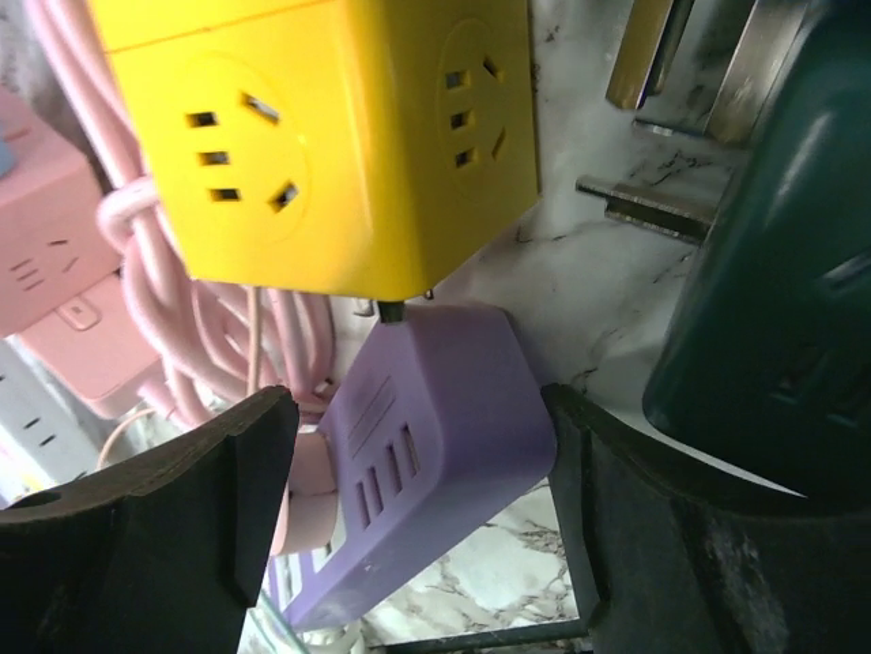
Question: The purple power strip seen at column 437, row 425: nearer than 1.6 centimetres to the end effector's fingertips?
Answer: No

